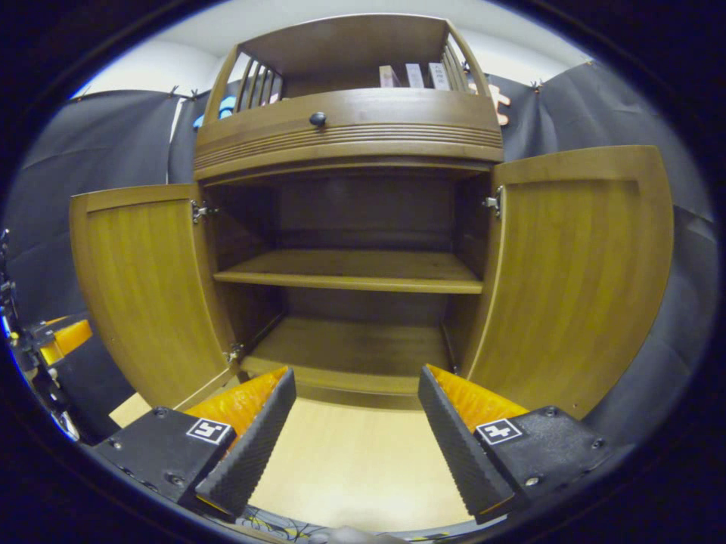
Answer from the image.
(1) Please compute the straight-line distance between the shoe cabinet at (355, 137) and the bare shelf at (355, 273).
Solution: 29.0cm
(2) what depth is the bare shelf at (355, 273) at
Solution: 48.0cm
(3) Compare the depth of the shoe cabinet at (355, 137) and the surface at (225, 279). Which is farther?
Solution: the surface at (225, 279)
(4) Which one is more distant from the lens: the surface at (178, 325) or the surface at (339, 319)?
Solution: the surface at (339, 319)
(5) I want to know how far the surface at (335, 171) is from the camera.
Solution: 40.5cm
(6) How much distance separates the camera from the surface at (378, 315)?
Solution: 83.8cm
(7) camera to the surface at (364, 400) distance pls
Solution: 56.2cm
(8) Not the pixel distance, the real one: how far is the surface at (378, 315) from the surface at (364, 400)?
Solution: 35.4cm
